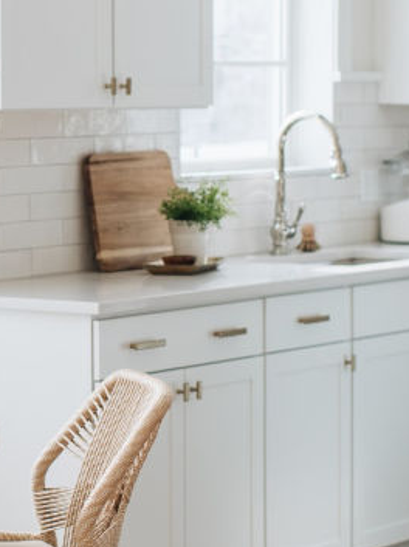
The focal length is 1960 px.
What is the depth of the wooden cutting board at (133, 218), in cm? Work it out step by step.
Edge pixels: (127, 150), (127, 270)
Real size ≈ 33.6 cm
Apparent size = 270 − 150 = 120 px
Distance from the camera = focal length × real size ÷ apparent size = 1960 × 33.6 ÷ 120 = 548.8 cm
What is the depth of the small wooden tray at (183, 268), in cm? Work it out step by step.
Edge pixels: (145, 266), (218, 266)
Real size ≈ 19.7 cm
Apparent size = 218 − 145 = 73 px
Distance from the camera = focal length × real size ÷ apparent size = 1960 × 19.7 ÷ 73 = 528.9 cm
